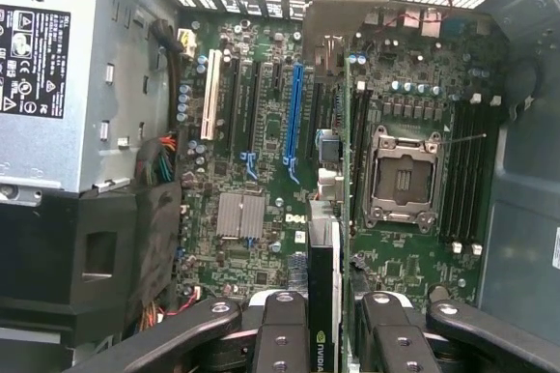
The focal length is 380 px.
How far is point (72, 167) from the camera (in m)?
0.230
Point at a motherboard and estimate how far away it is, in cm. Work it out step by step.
Position in the image: (261, 120)
Edge pixels: (178, 151), (491, 165)
Size in the image = sqrt((491 - 178)**2 + (165 - 151)**2) = 313 px
Real size ~ 31.0 cm
Distance = focal length * real size / size in the image = 380 * 31.0 / 313 = 37.6 cm
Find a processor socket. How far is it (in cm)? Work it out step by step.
Position in the image: (402, 179)
Edge pixels: (398, 222), (407, 138)
Size in the image = sqrt((407 - 398)**2 + (222 - 138)**2) = 84 px
Real size ~ 8.4 cm
Distance = focal length * real size / size in the image = 380 * 8.4 / 84 = 38.0 cm
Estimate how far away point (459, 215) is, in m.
0.383
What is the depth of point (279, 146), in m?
0.378
